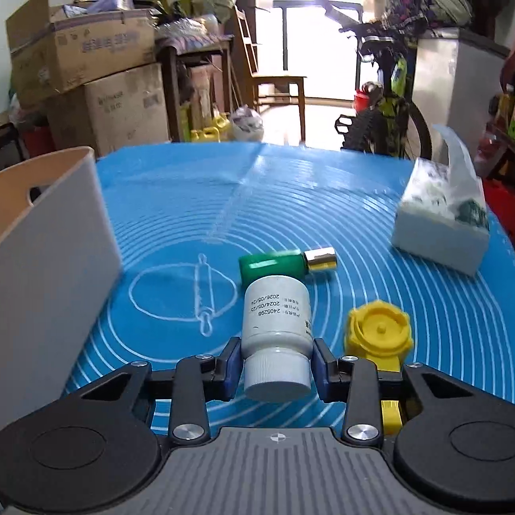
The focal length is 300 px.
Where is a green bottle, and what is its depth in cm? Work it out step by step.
Location: (293, 263)
Edge pixels: (240, 273), (336, 257)
Size in pixels = √((336 - 240)² + (273 - 257)²) = 97 px
Physical size ≈ 7.4 cm
Depth = focal length · physical size / size in pixels = 300 · 7.4 / 97 = 22.9 cm
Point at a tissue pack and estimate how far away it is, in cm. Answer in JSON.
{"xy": [441, 224], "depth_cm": 22.1}
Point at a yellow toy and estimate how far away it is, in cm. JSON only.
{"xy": [379, 329], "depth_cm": 17.4}
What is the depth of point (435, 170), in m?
0.268
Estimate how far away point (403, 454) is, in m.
0.048
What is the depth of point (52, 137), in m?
0.708
